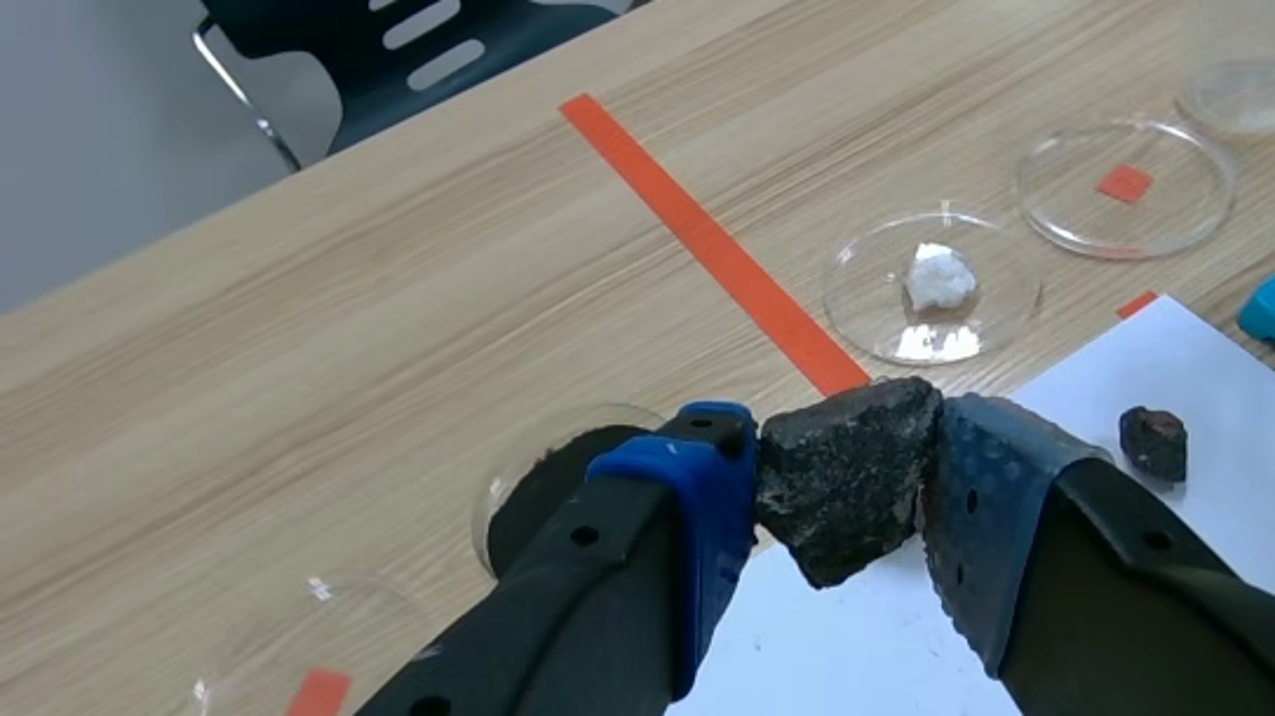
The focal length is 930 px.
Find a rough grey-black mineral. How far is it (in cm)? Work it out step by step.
Pixel: (841, 463)
Opposite edges: (760, 515), (932, 458)
Size in the image = sqrt((932 - 760)^2 + (515 - 458)^2) = 181 px
True size: about 2.6 cm
Depth = focal length * true size / size in the image = 930 * 2.6 / 181 = 13.4 cm
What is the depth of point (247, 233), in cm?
51.2
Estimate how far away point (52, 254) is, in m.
1.020
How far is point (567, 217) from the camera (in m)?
0.472
